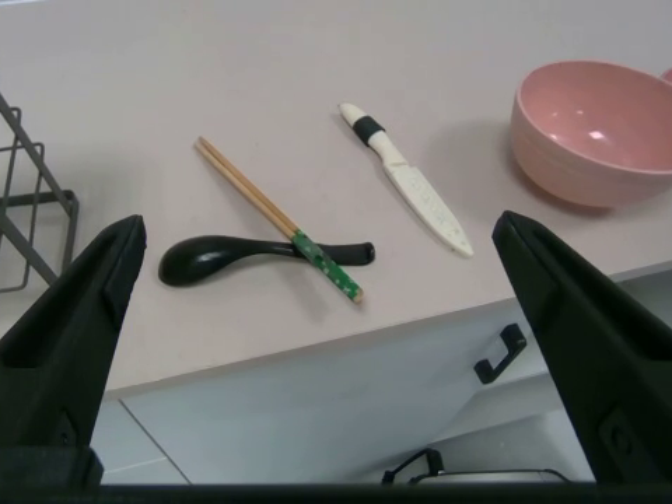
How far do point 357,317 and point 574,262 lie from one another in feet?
0.749

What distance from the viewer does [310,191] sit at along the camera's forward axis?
1.343 feet

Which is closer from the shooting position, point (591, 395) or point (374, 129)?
point (591, 395)

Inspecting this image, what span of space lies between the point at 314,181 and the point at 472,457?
33.47 inches

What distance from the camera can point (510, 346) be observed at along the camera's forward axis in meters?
0.461

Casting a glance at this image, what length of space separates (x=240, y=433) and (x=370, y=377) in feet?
0.494

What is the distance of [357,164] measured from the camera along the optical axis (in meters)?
0.438

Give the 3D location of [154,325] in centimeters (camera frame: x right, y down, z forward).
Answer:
(-12.7, 5.2, 31.3)

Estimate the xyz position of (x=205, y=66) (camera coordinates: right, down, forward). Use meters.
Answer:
(-0.155, -0.220, 0.536)

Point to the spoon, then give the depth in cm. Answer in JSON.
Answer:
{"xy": [217, 258], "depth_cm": 32.9}

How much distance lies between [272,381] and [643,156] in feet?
1.231

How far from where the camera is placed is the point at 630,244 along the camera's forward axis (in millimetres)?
398

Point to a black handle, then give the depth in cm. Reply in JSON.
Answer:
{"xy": [500, 356], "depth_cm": 50.1}

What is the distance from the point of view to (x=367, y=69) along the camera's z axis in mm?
551

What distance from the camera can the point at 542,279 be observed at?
0.111 meters

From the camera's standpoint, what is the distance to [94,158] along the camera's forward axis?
0.419 m

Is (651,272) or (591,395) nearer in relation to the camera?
(591,395)

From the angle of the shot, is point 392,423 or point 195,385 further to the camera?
point 392,423

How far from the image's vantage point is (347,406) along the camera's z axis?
501mm
